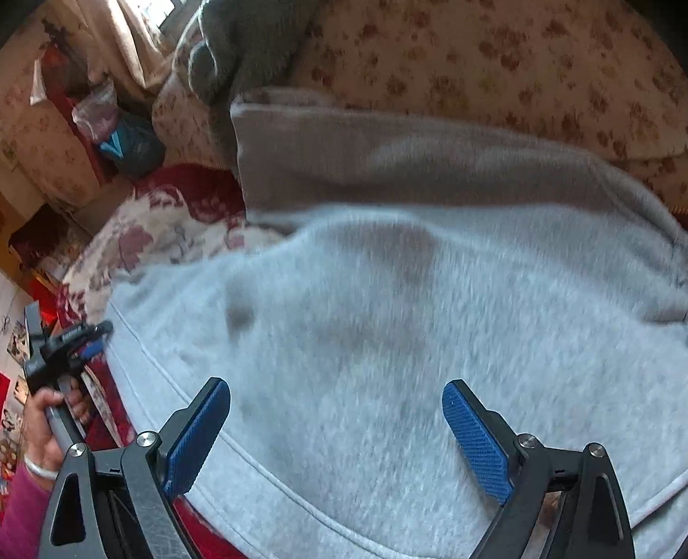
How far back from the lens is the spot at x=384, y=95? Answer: 31.3 cm.
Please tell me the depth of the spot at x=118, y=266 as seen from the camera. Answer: 43.4 cm.
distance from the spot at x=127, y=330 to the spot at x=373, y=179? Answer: 39.0 cm.
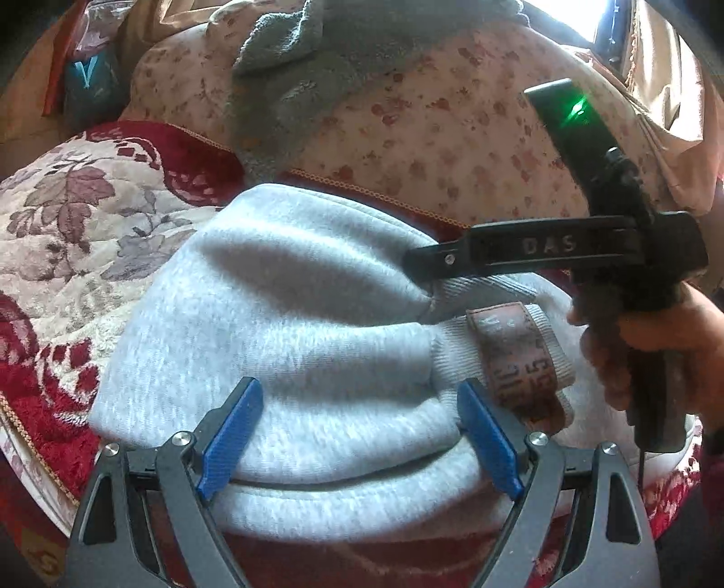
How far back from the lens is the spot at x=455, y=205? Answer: 40.4 cm.
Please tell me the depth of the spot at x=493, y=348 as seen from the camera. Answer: 11.8 cm.
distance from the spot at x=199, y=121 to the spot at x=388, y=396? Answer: 55.0 cm.
